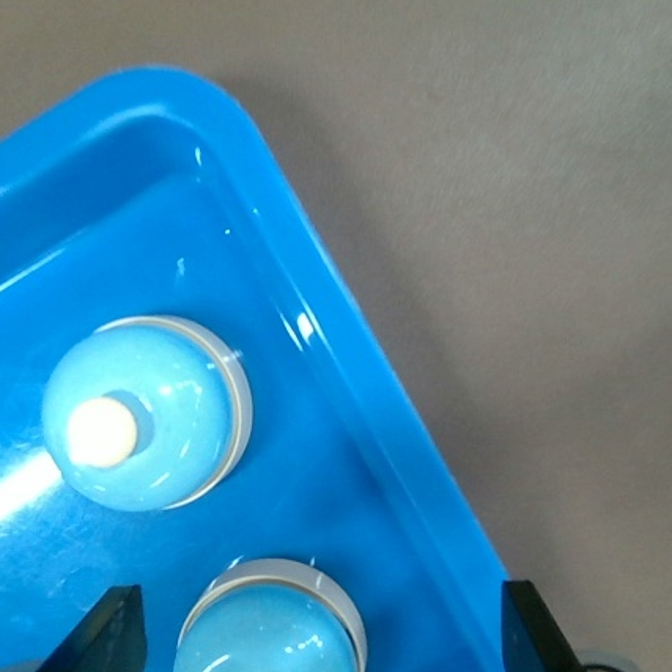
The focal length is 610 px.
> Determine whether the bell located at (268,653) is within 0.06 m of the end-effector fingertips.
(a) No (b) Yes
b
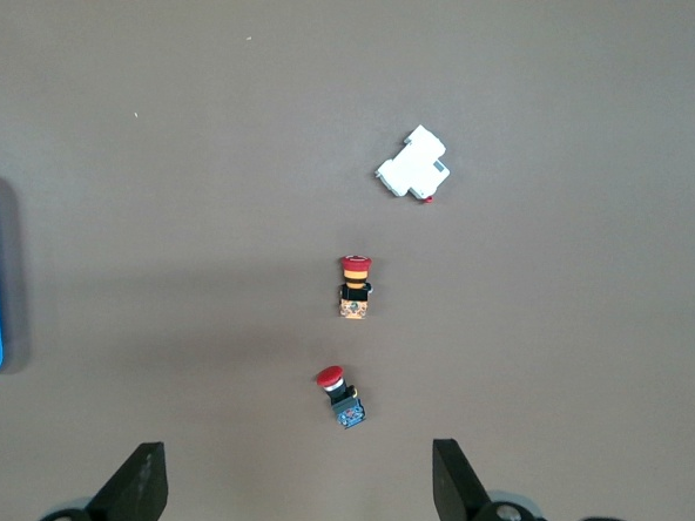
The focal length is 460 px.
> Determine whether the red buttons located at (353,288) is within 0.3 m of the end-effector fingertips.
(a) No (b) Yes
a
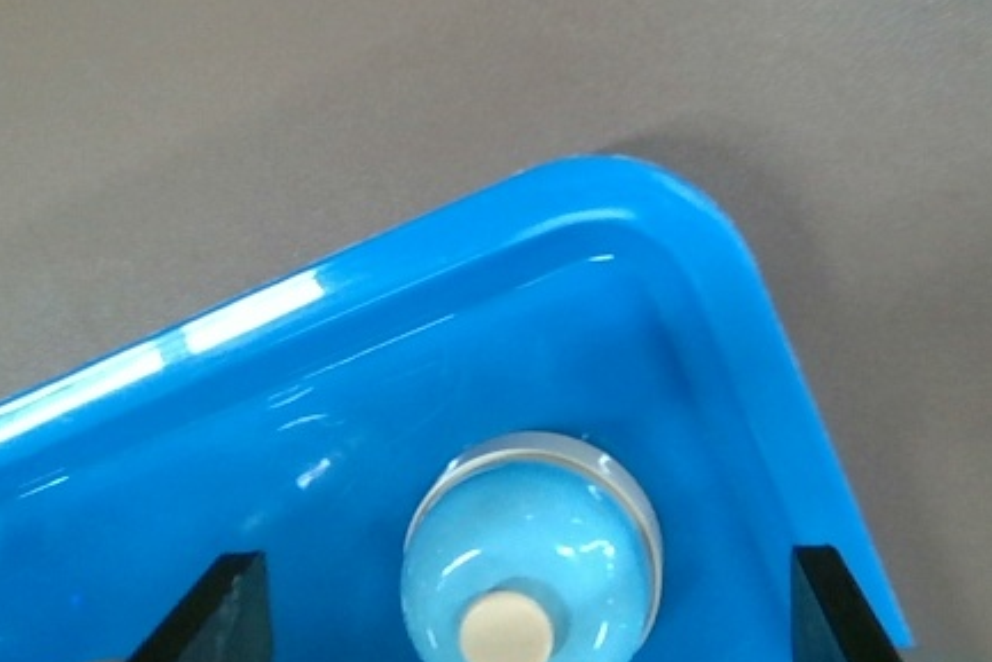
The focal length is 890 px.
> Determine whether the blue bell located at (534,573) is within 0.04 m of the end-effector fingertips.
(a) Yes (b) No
a
